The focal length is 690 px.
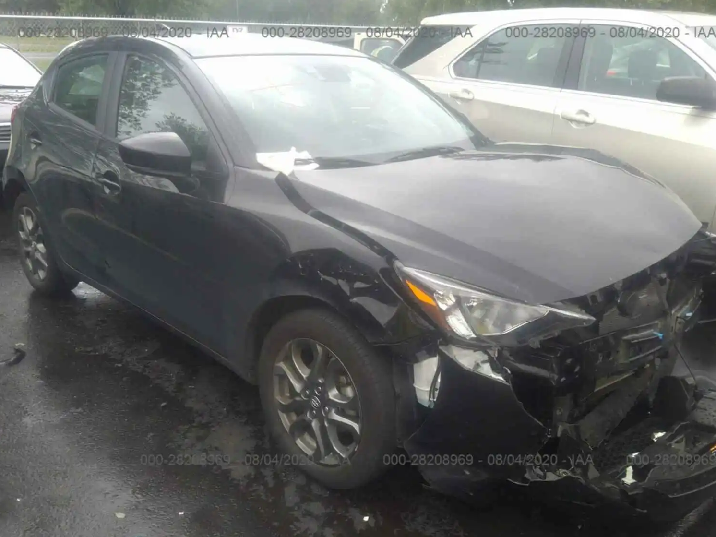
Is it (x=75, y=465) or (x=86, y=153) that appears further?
(x=86, y=153)

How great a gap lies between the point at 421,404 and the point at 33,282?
3632 millimetres

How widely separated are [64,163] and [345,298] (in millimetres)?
2440

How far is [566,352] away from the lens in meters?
2.18

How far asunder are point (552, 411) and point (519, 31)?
3843 mm

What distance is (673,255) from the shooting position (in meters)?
2.56

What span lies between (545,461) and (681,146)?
275 centimetres

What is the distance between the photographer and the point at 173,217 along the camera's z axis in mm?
3226

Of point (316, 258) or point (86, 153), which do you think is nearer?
point (316, 258)

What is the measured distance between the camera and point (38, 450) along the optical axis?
125 inches

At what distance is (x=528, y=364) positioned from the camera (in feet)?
7.07

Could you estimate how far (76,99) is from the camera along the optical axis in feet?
13.6

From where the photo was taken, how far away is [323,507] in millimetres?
2728

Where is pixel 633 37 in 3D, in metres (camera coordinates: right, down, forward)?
(1.84, -1.54, 4.61)

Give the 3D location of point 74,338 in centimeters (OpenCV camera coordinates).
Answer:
(-176, 43, 433)

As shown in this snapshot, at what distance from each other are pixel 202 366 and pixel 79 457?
0.93 meters

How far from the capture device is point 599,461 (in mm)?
2228

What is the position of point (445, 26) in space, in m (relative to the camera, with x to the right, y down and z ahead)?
(0.73, -2.02, 5.81)

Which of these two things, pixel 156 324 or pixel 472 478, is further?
pixel 156 324

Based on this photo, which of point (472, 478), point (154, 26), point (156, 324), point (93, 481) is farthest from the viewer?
point (154, 26)

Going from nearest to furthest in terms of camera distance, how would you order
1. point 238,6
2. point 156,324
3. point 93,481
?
point 93,481 → point 156,324 → point 238,6

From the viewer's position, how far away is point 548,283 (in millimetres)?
2238

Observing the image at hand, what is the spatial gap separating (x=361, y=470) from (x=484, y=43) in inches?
156
